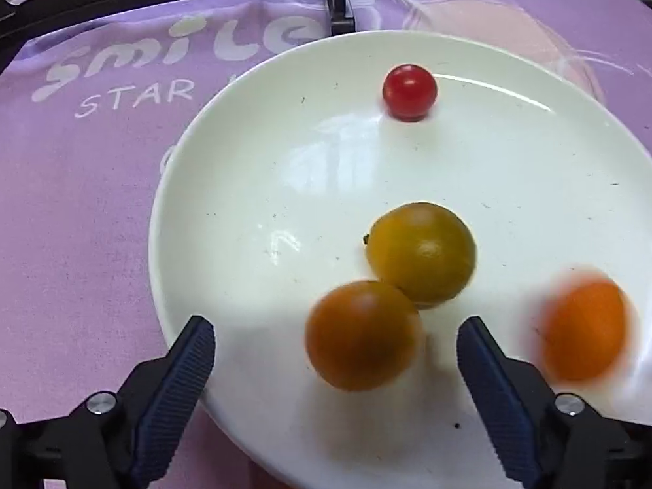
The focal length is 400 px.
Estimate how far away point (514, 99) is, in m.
0.22
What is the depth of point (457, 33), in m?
0.27
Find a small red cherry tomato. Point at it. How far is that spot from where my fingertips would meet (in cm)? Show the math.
Where the fingertips would meet: at (333, 326), depth ~ 13.1 cm
Small red cherry tomato: at (411, 90), depth ~ 20.4 cm
Forward = object depth - fingertip depth = 20.4 - 13.1 = 7.3 cm
Right of the fingertips ~ 4.1 cm
Down from the fingertips ~ -10.5 cm
Total distance = sqrt(forward**2 + right**2 + down**2) = sqrt(7.3**2 + 4.1**2 + (-10.5)**2) = 13.4 cm
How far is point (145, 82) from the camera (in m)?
0.24
